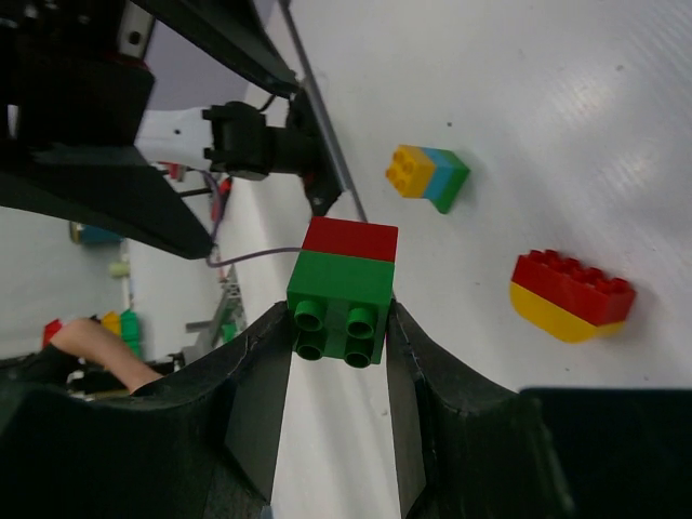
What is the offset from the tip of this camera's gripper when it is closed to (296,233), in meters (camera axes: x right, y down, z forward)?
(-0.087, -0.057, 0.533)

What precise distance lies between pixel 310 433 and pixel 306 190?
379 millimetres

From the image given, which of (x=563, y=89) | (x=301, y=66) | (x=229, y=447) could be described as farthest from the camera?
(x=301, y=66)

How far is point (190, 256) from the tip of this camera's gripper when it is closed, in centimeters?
7.0

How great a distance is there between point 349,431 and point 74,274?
2.616m

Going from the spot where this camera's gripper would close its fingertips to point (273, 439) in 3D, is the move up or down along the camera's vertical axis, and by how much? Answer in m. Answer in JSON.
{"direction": "down", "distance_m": 0.030}

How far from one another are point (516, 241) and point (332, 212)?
0.286 metres

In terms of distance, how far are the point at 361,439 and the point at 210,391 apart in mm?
515

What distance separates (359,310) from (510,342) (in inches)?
9.39

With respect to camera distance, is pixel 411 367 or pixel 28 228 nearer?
pixel 411 367

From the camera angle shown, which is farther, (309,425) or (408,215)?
(309,425)

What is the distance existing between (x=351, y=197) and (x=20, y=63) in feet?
1.248

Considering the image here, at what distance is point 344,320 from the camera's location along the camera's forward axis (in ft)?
0.433

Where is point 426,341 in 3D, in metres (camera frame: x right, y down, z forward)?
(0.018, 0.020, 0.104)

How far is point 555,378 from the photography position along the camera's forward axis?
0.971ft

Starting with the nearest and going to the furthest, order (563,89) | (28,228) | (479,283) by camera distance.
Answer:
(563,89) < (479,283) < (28,228)

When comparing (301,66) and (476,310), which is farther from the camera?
(301,66)

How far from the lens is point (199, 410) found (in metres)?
0.062

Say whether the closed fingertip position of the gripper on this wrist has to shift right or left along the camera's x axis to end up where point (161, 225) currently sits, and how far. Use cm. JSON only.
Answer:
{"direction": "left", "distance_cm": 7.5}

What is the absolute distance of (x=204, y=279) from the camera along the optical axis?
8.440 feet

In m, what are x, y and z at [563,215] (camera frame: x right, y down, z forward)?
(0.142, -0.028, 0.286)

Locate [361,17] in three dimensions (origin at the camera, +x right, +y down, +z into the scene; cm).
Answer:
(0.8, -27.9, 49.2)

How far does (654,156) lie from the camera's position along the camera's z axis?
23.7 centimetres

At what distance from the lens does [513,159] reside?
319 millimetres

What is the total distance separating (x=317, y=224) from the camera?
14.9cm

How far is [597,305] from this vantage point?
0.780ft

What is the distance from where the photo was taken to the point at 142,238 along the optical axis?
6.67 inches
